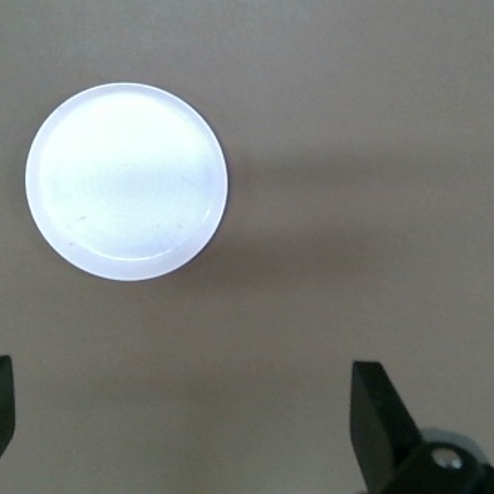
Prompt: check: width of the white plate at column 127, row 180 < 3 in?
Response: no

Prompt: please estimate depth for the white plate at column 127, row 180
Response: roughly 54.1 cm

